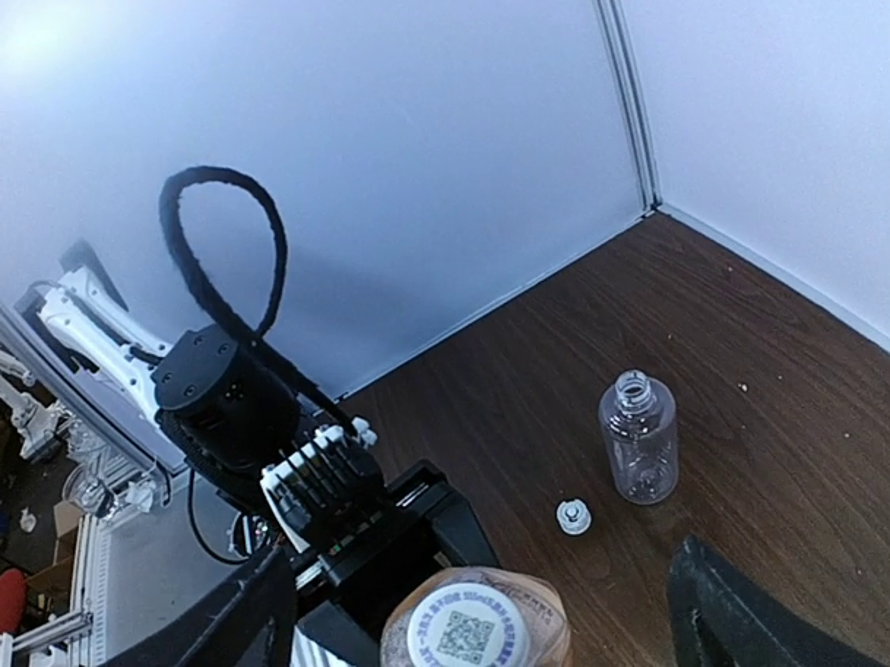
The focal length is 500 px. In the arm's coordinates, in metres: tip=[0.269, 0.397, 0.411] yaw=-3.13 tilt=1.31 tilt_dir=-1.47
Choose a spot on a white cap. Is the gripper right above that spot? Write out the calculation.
White cap: at (573, 514)
Going straight down, the gripper lands at: (522, 614)
Gap right in the image ≈ -0.026 m, after correcting for the viewing angle (in raw pixels, the point is right of the landing spot)
Gap up in the image ≈ 0.196 m
Image right, in the arm's axes = (cos(yaw), sin(yaw)) = (cos(-3.13), sin(-3.13)) = (-1.000, -0.012)
Image up, in the arm's axes = (-sin(yaw), cos(yaw)) = (0.012, -1.000)
Move = gap right * image right + gap up * image up = -0.026 * (-1.000, -0.012) + 0.196 * (0.012, -1.000) = (0.028, -0.196) m
Goal = tip + move = (0.269, 0.397) + (0.028, -0.196) = (0.297, 0.201) m
Length of the move = sqrt(0.028^2 + (-0.196)^2) = 0.198 m
Lined up (within 0.02 m)? 0.198 >= 0.02, so no
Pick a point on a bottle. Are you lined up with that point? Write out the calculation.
Bottle: at (637, 407)
Going straight down, the gripper lands at: (522, 614)
Gap right in the image ≈ 0.055 m
Gap up in the image ≈ 0.210 m
Image right, in the arm's axes = (cos(yaw), sin(yaw)) = (cos(-3.13), sin(-3.13)) = (-1.000, -0.012)
Image up, in the arm's axes = (-sin(yaw), cos(yaw)) = (0.012, -1.000)
Move = gap right * image right + gap up * image up = 0.055 * (-1.000, -0.012) + 0.210 * (0.012, -1.000) = (-0.052, -0.211) m
Goal = tip + move = (0.269, 0.397) + (-0.052, -0.211) = (0.217, 0.186) m
Length of the move = sqrt((-0.052)^2 + (-0.211)^2) = 0.217 m
Lined up (within 0.02 m)? 0.217 >= 0.02, so no
